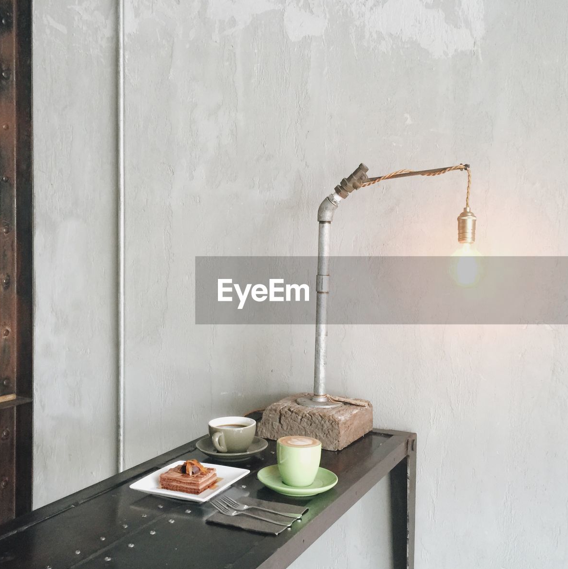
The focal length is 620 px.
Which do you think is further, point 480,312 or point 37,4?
point 37,4

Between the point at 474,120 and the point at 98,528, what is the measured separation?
4.28 feet

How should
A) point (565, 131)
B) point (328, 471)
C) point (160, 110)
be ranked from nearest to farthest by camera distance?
1. point (328, 471)
2. point (565, 131)
3. point (160, 110)

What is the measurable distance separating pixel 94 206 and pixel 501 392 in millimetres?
1455

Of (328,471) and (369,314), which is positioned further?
(369,314)

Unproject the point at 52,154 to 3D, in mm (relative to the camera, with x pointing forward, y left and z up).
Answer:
(2204, 821, 459)

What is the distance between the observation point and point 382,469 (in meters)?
1.42

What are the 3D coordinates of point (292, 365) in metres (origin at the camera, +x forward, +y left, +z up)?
(1.87, -0.03, -0.24)

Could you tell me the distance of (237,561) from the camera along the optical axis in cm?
95

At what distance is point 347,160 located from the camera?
1.78 metres

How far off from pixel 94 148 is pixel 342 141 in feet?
2.97

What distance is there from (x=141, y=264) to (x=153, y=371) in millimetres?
360

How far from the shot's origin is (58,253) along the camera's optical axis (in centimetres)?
220

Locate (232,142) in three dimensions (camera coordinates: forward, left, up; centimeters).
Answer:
(193, 16, 44)

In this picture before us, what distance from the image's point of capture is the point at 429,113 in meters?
1.68

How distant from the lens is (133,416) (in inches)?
82.9

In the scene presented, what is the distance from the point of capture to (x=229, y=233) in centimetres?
194

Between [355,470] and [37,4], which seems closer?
[355,470]

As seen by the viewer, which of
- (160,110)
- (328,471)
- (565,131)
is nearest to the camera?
(328,471)

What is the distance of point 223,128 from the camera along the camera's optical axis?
1.95m

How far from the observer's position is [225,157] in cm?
195

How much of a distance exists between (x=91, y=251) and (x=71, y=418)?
0.60 m

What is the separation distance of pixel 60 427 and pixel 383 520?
1.19 metres
